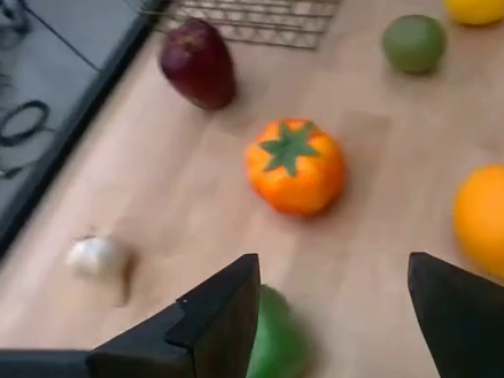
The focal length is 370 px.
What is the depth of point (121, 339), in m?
0.061
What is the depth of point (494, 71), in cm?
33.8
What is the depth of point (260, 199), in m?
0.342
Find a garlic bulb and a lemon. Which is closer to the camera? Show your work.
Garlic bulb: at (97, 259), depth ≈ 31.0 cm
Lemon: at (497, 207), depth ≈ 23.6 cm
Depths: 23.6 < 31.0
Closer to the camera: lemon
